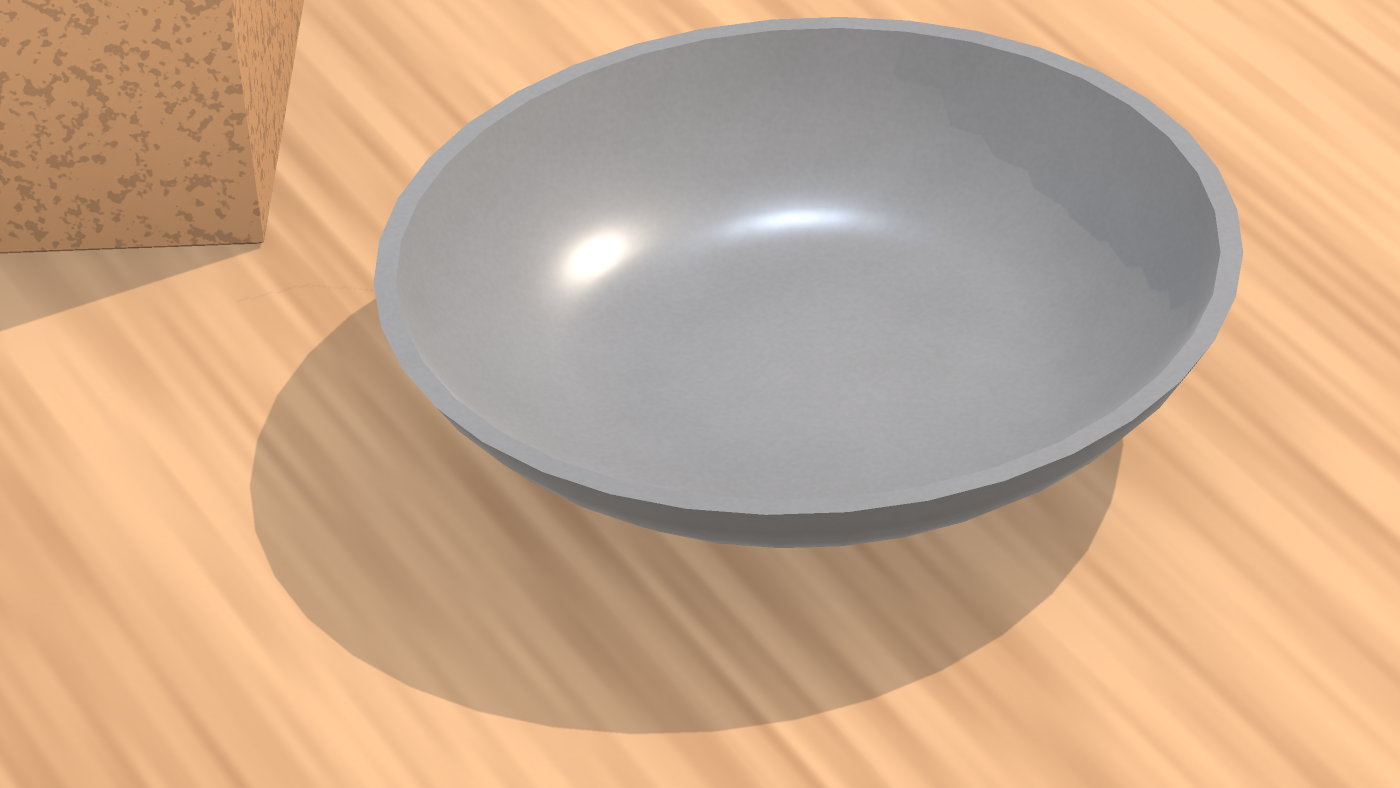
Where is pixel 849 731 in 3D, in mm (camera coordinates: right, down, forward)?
(19, 42, 547)

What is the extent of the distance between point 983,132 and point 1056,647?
0.319ft

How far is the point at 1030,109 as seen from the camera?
0.623 metres

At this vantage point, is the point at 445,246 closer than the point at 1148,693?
No

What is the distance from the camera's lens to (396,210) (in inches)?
23.65

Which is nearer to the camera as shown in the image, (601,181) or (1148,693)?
(1148,693)

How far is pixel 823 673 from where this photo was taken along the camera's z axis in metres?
0.556

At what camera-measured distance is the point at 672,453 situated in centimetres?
58.8

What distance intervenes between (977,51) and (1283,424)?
74mm

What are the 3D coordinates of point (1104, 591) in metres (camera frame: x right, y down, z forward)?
(0.052, 0.025, 0.566)

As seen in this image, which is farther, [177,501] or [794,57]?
[794,57]

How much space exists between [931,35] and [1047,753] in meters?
0.130

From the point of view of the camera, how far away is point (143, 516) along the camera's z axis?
59.0 cm

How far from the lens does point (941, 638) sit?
1.839 ft

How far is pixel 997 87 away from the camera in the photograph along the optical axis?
2.052 ft

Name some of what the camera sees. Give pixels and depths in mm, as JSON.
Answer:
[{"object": "bowl", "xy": [808, 277], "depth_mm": 619}]

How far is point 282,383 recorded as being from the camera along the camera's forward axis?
61.3 cm

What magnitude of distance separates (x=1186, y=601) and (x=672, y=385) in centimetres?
8.0
